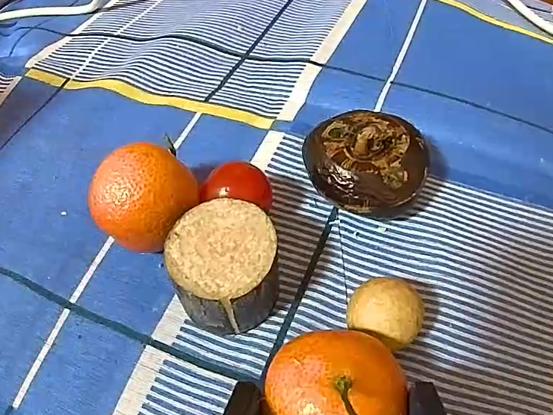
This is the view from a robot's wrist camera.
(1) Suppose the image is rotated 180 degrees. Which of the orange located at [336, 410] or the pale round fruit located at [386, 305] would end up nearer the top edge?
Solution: The orange
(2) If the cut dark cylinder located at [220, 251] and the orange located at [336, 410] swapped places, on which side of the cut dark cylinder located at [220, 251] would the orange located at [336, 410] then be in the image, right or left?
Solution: Left
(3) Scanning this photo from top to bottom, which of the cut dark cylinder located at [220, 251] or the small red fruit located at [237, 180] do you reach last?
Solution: The cut dark cylinder
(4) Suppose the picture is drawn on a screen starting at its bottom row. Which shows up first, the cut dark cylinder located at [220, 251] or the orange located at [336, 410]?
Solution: The orange
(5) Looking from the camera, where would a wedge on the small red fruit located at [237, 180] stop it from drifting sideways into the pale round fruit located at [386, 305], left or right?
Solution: Right
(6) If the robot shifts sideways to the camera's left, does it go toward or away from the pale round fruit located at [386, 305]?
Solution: Away from
